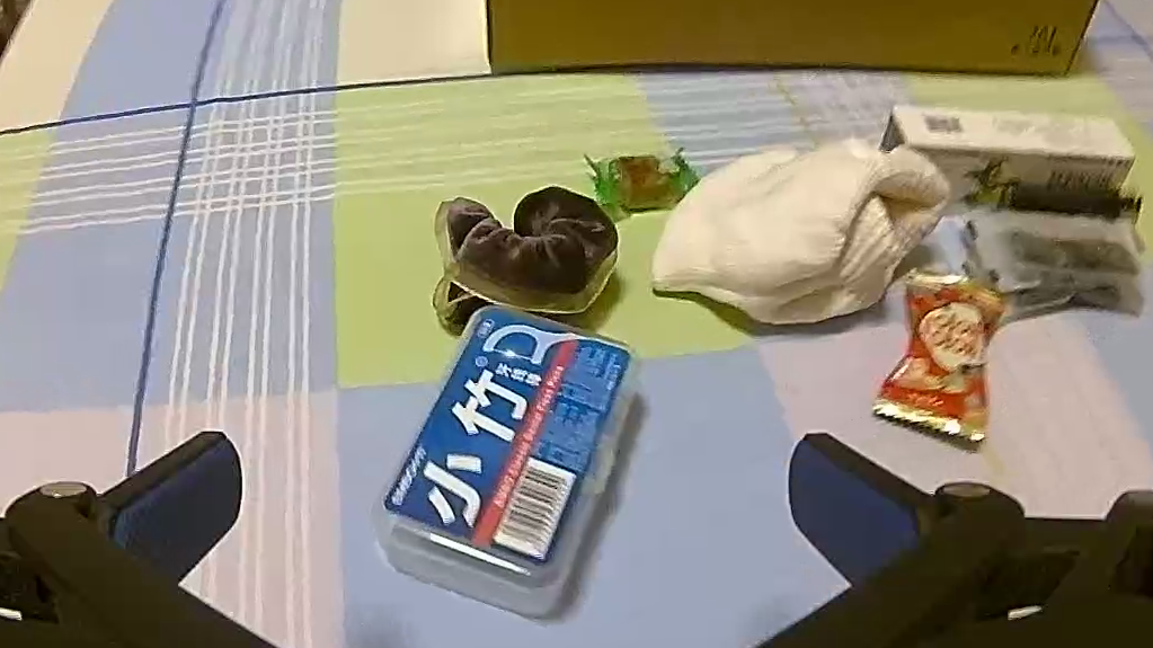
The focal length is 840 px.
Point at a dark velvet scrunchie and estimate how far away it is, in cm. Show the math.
Pixel: (529, 241)
Edges: (443, 266), (618, 246)
Apparent span = sqrt((618 - 443)**2 + (266 - 246)**2) = 176 px
True span ~ 5.9 cm
Depth = focal length * true span / apparent span = 840 * 5.9 / 176 = 28.2 cm
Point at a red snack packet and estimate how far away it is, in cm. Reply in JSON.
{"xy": [943, 362], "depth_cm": 26.3}
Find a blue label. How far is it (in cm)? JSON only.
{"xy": [512, 461], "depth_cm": 22.3}
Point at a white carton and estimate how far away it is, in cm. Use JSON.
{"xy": [1011, 145], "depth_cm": 31.0}
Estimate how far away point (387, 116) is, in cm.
37.9
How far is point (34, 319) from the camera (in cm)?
29.5
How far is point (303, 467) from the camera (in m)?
0.26
